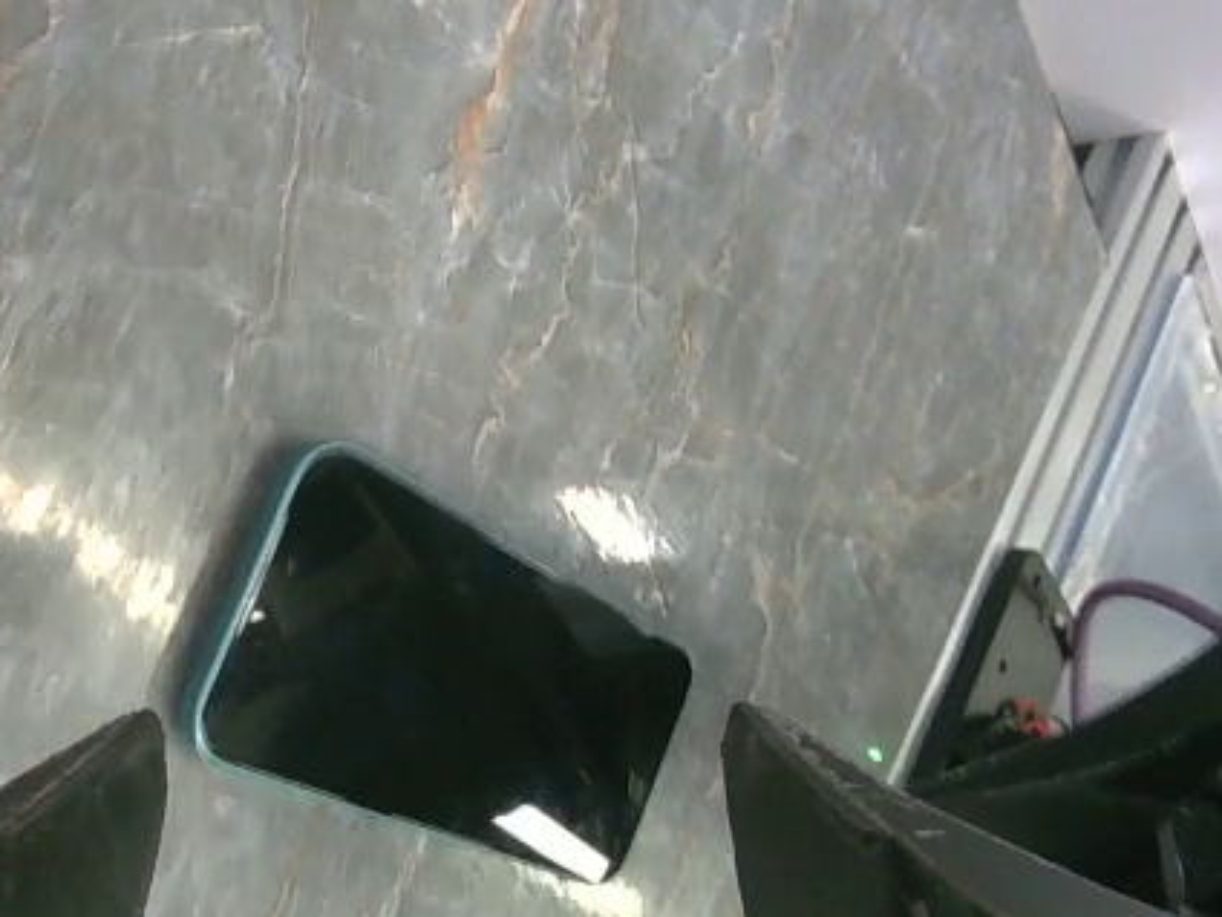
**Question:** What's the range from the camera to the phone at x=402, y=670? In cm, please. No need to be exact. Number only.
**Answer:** 25

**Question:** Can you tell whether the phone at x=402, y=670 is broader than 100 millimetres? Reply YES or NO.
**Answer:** NO

